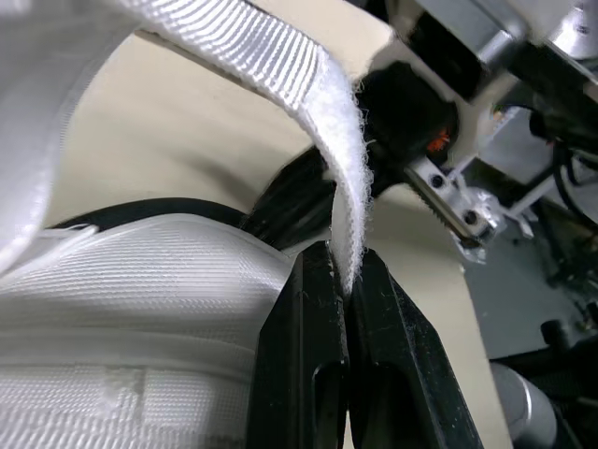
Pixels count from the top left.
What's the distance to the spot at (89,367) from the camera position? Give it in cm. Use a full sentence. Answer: The distance from the camera to the spot at (89,367) is 7.9 centimeters.
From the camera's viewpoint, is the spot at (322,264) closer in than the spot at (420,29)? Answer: Yes
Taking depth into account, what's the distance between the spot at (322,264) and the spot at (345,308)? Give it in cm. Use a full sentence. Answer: The straight-line distance between the spot at (322,264) and the spot at (345,308) is 1.0 centimeters.
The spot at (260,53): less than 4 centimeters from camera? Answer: No
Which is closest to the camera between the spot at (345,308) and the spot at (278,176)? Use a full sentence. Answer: Of the spot at (345,308) and the spot at (278,176), the lower depth value goes to the spot at (345,308).
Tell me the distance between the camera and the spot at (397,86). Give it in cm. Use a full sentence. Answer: Measured from the camera, the spot at (397,86) is 13.8 centimeters away.
